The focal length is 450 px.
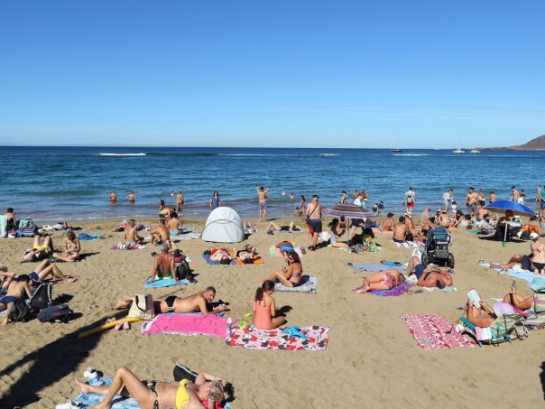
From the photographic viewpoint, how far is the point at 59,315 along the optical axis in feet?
26.0

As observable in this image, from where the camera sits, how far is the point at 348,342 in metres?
7.61

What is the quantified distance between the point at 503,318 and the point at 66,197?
28.5 m

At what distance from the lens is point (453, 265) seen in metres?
12.0

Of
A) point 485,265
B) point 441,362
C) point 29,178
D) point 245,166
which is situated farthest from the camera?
point 245,166

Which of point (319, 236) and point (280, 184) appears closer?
point (319, 236)

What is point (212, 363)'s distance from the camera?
6.76 meters

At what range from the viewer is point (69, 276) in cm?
1064

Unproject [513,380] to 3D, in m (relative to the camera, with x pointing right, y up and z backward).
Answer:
(3.32, -2.42, -6.63)

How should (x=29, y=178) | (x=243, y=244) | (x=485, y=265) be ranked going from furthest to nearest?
(x=29, y=178) > (x=243, y=244) > (x=485, y=265)

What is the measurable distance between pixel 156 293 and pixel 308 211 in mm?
6187

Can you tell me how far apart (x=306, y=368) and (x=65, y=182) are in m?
35.8

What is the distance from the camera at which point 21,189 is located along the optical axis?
108 feet

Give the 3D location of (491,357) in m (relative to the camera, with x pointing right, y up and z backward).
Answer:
(3.30, -2.32, -7.25)

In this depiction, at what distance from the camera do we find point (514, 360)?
7180 mm

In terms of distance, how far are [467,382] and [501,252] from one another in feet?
29.6

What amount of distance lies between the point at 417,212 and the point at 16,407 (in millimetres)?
25137

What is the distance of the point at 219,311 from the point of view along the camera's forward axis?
28.5 feet

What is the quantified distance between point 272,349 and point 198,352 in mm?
1176

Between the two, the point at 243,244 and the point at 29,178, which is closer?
the point at 243,244

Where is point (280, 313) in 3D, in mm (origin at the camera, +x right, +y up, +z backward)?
(124, -2095, -8827)

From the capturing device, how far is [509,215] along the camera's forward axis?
16664 millimetres
